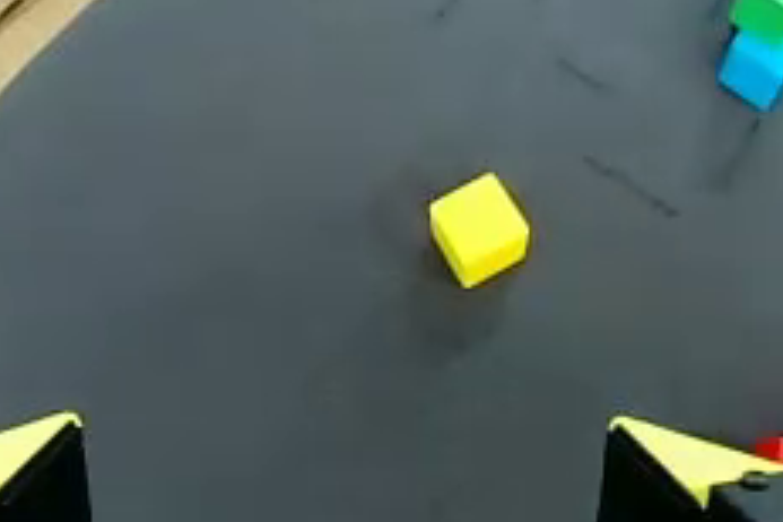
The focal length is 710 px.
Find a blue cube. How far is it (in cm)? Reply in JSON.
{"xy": [757, 66], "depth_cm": 28.5}
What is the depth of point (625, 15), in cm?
33.9
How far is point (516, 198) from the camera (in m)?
0.310
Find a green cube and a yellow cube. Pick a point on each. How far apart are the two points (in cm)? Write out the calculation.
Green cube: pixel (771, 1), depth ≈ 26.4 cm
Yellow cube: pixel (479, 222), depth ≈ 27.7 cm
Difference across the image ≈ 16.2 cm
Depth difference = 27.7 - 26.4 = 1.3 cm
Distance = √(difference across the image² + depth difference²) = √(16.2² + 1.3²) = 16.3 cm
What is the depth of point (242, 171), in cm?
34.1
